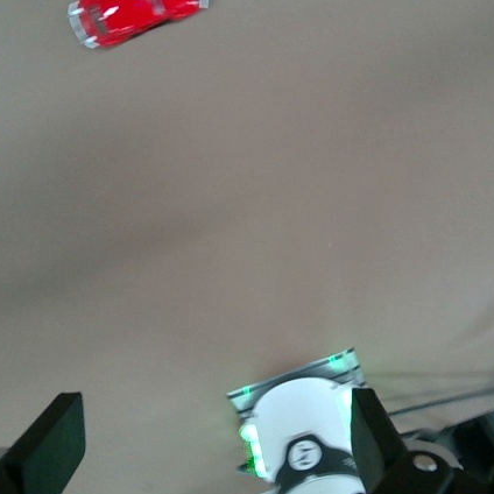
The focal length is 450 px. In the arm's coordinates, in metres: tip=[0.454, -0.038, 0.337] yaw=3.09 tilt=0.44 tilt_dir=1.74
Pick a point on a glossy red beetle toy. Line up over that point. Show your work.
Glossy red beetle toy: pixel (119, 12)
Going straight down, the gripper lands at: (201, 124)
Error right in the picture ≈ -0.062 m
Error up in the picture ≈ 0.108 m
Picture right, in the arm's axes = (cos(yaw), sin(yaw)) = (cos(3.09), sin(3.09)) = (-0.999, 0.052)
Picture up, in the arm's axes = (-sin(yaw), cos(yaw)) = (-0.052, -0.999)
Move = error right × picture right + error up × picture up = -0.062 × (-0.999, 0.052) + 0.108 × (-0.052, -0.999) = (0.056, -0.111) m
Goal = tip + move = (0.454, -0.038) + (0.056, -0.111) = (0.510, -0.149) m
Length of the move = √(0.056² + (-0.111)²) = 0.124 m
Already lined up (within 0.02 m)? 0.124 ≥ 0.02, so no
